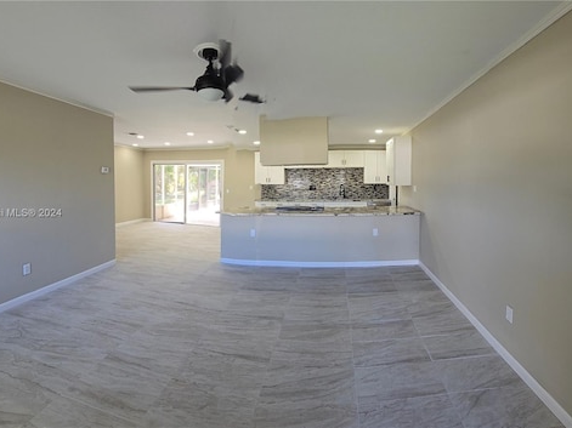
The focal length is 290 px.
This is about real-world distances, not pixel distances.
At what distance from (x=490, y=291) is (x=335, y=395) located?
1.59 m

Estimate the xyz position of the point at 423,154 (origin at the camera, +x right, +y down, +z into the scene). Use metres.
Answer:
(2.08, -0.90, 4.25)

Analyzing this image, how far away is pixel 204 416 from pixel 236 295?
1.78 m

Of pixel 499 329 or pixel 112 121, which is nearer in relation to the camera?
pixel 499 329

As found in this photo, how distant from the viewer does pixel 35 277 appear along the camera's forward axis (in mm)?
3384

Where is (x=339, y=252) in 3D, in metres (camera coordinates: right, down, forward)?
(0.86, 0.62, 4.54)

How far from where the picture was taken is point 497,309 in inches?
88.3

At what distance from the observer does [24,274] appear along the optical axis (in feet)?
10.7

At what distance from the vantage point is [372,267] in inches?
175

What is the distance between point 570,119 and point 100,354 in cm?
346

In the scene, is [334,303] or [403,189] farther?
[403,189]

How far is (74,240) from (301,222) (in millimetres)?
3138

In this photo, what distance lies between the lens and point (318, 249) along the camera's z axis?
4.56m

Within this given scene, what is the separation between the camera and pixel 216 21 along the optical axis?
1837mm

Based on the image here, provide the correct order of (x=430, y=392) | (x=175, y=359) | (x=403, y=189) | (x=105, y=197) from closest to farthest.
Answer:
(x=430, y=392)
(x=175, y=359)
(x=105, y=197)
(x=403, y=189)

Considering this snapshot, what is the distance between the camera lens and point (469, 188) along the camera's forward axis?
107 inches

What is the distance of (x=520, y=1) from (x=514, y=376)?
2.35 metres

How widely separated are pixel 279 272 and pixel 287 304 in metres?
1.20

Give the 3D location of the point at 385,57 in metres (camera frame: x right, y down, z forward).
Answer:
(0.81, -1.27, 2.30)

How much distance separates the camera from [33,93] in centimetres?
327

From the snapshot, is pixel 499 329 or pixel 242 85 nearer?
pixel 499 329

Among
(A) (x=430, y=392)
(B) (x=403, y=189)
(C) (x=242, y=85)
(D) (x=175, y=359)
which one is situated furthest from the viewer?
(B) (x=403, y=189)

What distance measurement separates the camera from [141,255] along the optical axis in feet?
17.2
